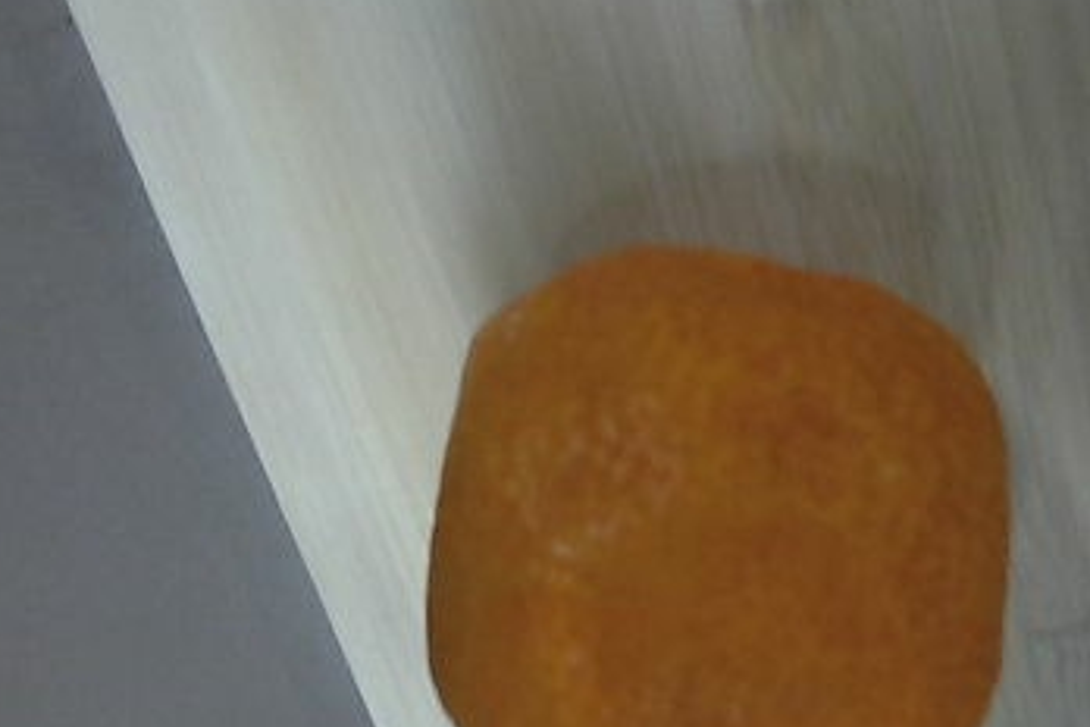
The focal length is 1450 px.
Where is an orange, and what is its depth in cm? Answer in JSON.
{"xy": [718, 553], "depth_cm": 15.0}
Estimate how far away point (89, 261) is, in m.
0.236
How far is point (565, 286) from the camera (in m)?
0.177
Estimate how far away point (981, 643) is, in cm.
16.1
